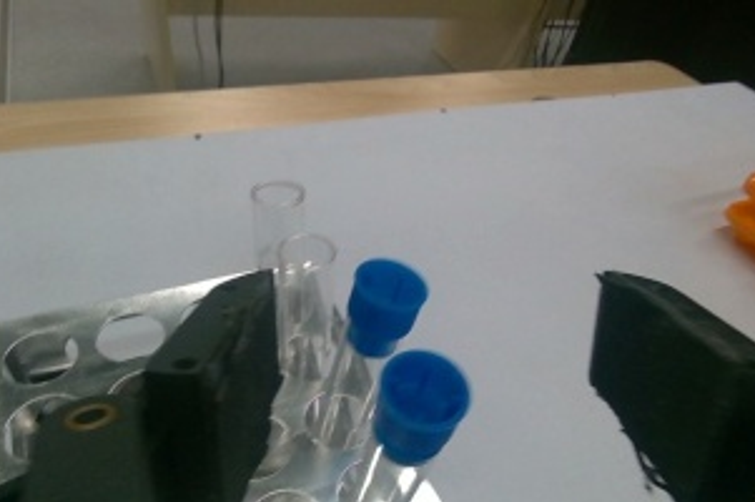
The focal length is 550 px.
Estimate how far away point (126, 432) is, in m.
0.07
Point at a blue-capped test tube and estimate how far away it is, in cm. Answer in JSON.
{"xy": [422, 400], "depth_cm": 11.7}
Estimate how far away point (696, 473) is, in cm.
7.5
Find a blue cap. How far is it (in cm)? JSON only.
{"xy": [390, 292], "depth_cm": 11.7}
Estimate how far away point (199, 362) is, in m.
0.07
